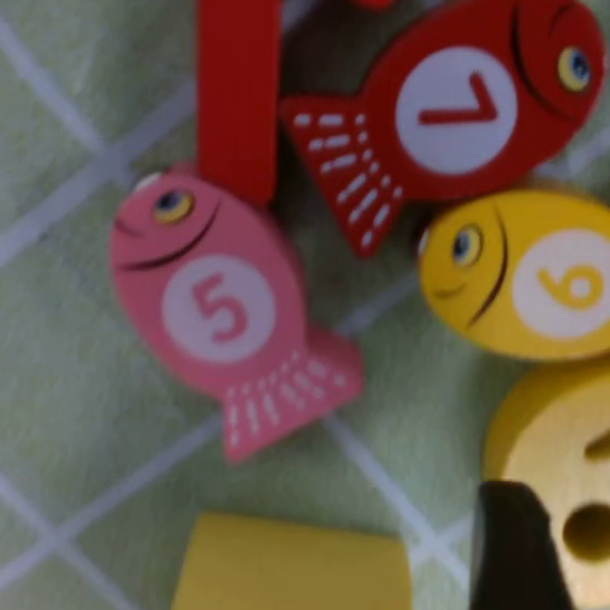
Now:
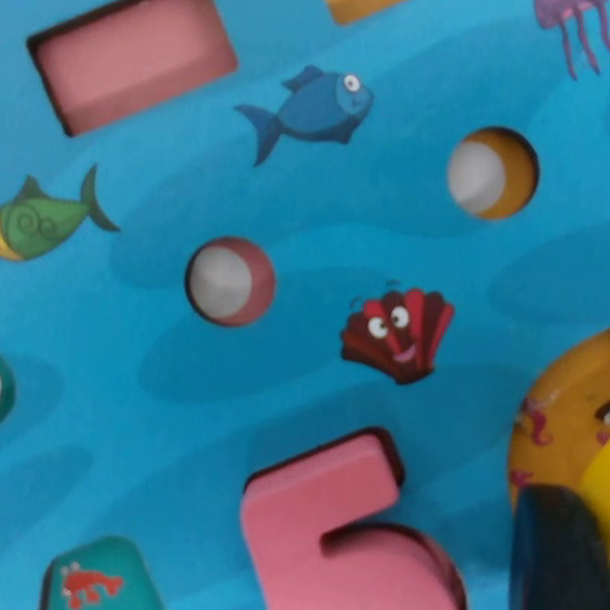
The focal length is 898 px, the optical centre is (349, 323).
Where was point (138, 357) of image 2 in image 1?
out of view
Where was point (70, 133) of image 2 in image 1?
out of view
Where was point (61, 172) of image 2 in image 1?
out of view
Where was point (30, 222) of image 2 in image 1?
out of view
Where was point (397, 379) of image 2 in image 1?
out of view
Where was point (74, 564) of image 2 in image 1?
out of view
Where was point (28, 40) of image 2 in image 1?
out of view
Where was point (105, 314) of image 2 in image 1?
out of view
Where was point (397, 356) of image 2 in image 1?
out of view
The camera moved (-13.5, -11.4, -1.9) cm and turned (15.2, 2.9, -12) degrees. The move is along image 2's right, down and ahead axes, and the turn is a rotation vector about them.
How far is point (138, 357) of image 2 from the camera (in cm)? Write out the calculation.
In image 1: out of view, so can't triangulate
Depth: about 12.7 cm
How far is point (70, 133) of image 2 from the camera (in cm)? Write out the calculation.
In image 1: out of view, so can't triangulate
Depth: about 12.7 cm
